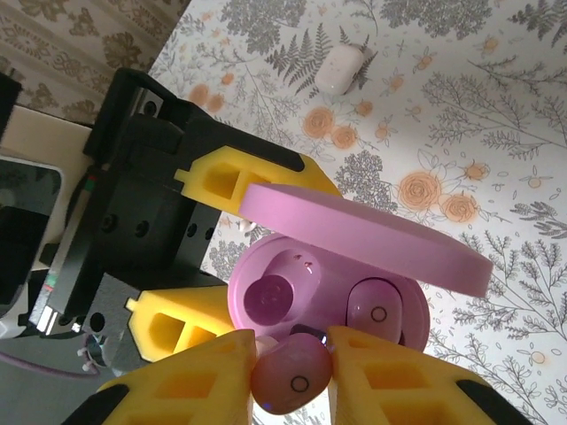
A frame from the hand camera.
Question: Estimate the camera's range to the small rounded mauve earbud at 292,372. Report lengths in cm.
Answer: 7.9 cm

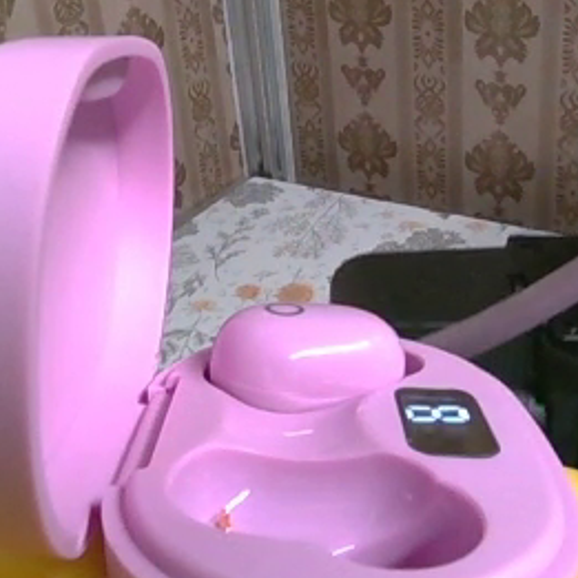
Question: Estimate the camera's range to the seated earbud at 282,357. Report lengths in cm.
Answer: 8.7 cm

